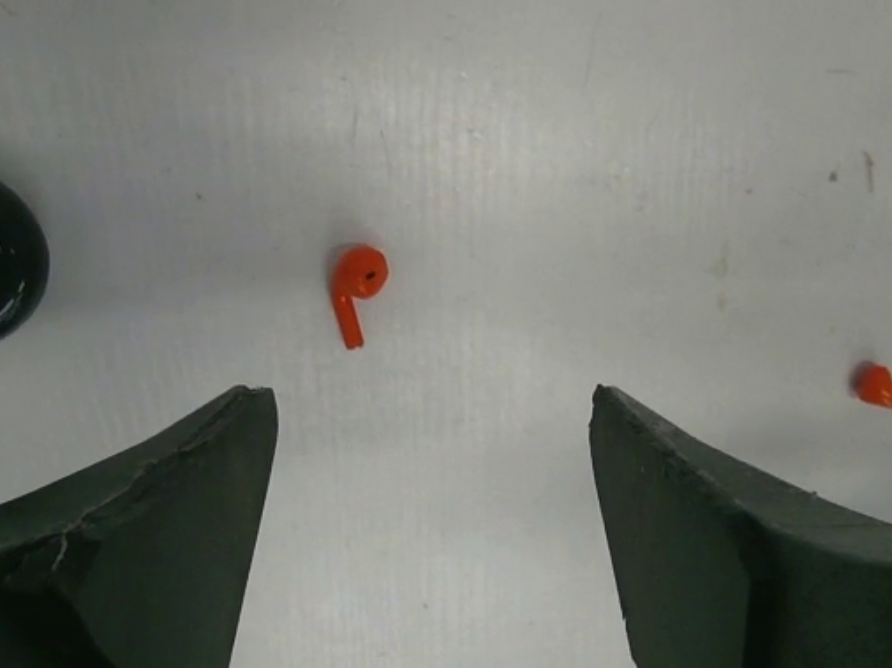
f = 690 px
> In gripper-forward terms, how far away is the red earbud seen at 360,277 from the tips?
57 mm.
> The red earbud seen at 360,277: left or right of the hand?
Left.
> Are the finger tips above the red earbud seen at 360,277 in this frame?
No.
